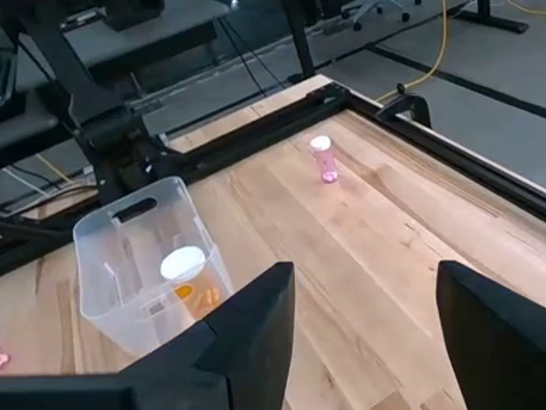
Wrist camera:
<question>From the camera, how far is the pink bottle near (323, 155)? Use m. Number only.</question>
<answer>0.608</answer>
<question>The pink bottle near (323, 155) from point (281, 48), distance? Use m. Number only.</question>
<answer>3.372</answer>
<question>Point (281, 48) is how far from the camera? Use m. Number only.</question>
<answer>3.750</answer>
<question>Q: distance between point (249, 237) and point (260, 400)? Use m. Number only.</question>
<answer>0.517</answer>
